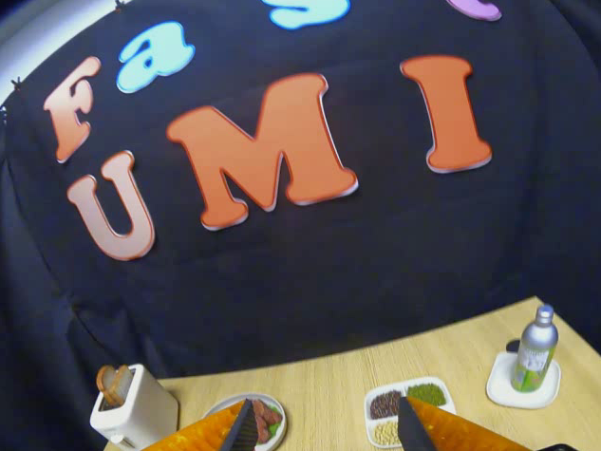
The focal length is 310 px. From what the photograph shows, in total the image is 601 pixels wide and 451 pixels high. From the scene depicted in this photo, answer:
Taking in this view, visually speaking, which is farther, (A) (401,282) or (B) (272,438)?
(A) (401,282)

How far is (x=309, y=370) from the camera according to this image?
62.4 cm

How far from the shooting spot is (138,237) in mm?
746

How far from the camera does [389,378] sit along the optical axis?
1.708 feet

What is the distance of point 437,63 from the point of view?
0.490 meters

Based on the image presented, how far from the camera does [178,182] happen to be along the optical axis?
26.28 inches

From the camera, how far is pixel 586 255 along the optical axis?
21.80 inches

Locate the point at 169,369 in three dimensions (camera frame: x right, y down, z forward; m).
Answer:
(-0.485, 0.563, 0.928)

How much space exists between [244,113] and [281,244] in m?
0.332

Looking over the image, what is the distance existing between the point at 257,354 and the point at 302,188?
1.819 feet

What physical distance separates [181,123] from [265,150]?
0.671 ft

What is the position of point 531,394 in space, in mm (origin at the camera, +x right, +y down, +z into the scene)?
(387, 305, 337)

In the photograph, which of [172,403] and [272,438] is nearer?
[272,438]

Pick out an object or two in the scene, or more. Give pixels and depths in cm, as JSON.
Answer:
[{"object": "white toaster", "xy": [134, 408], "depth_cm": 42.4}, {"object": "silver bottle", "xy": [535, 350], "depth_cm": 31.3}, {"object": "white coaster", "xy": [502, 387], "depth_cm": 38.0}, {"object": "divided white tray", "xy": [385, 405], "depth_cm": 43.8}]

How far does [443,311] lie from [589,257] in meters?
0.458

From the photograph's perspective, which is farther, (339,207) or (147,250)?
(147,250)

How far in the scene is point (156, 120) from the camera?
621 mm

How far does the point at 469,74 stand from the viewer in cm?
48.6
